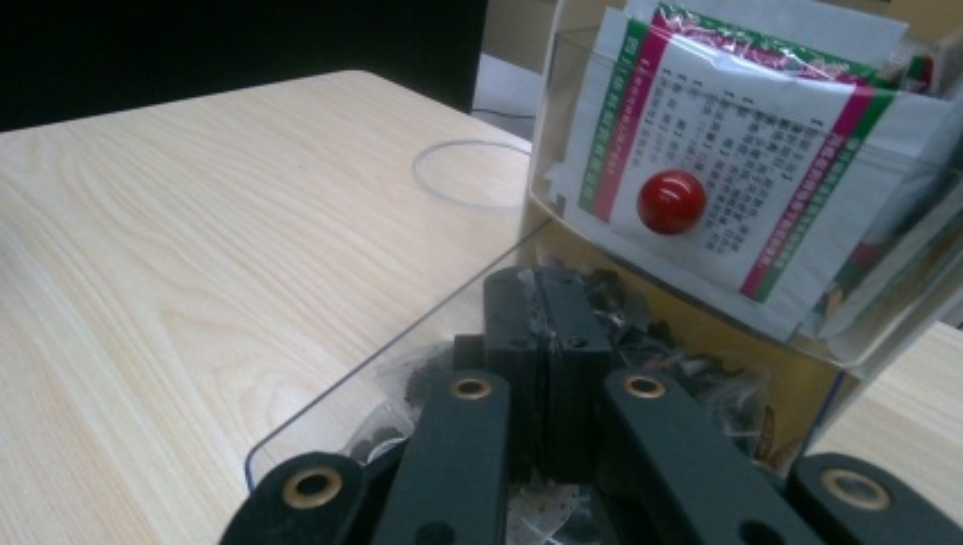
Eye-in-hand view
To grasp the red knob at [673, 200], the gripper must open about 1.7 cm.
